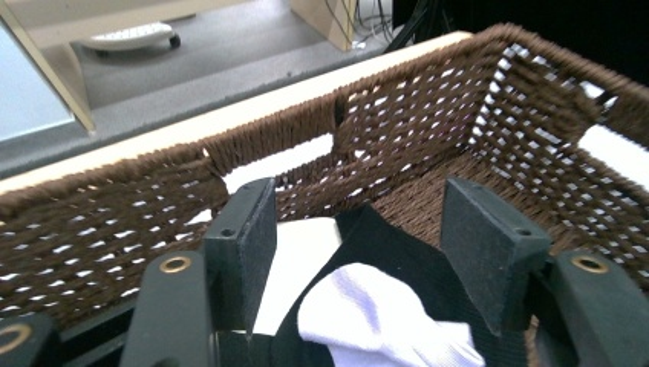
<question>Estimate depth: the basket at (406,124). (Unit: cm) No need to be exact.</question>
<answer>25 centimetres</answer>
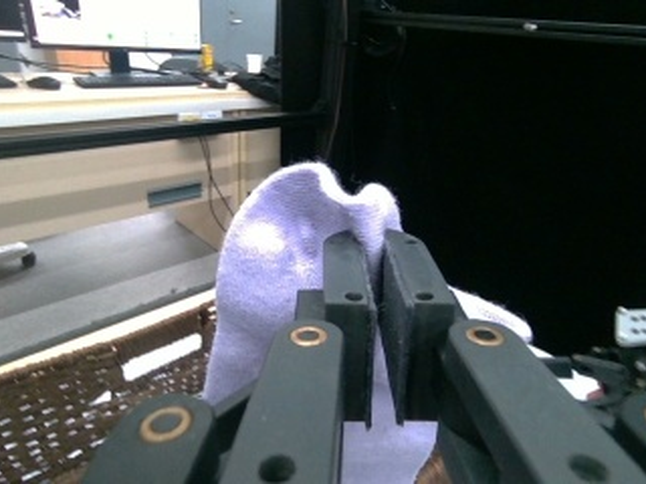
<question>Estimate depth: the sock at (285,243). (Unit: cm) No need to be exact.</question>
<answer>10 centimetres</answer>
